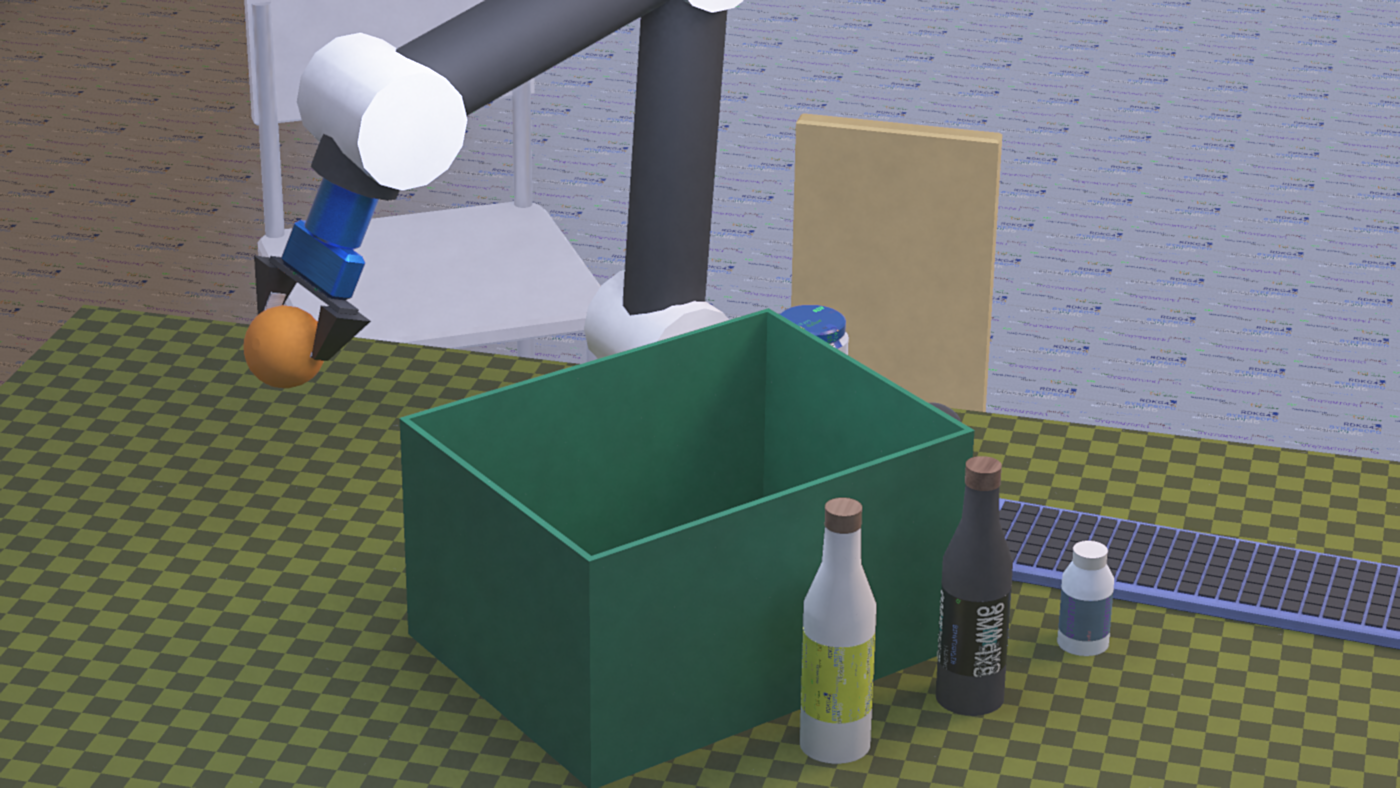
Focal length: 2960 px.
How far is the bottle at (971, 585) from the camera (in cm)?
249.5
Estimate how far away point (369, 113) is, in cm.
260.3
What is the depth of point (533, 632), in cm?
247.3
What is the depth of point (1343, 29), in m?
6.559
